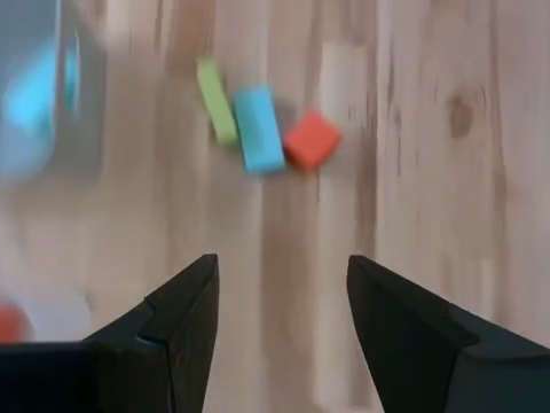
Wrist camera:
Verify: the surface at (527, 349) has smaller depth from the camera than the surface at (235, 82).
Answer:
yep
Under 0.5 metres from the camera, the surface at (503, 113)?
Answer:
yep
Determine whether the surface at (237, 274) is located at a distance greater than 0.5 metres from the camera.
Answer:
nope
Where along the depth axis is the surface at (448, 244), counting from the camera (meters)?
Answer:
about 0.288 metres
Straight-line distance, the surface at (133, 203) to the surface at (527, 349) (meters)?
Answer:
about 0.275 metres
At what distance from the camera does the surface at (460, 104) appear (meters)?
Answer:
about 0.299 metres
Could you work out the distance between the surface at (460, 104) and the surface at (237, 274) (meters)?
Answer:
about 0.220 metres
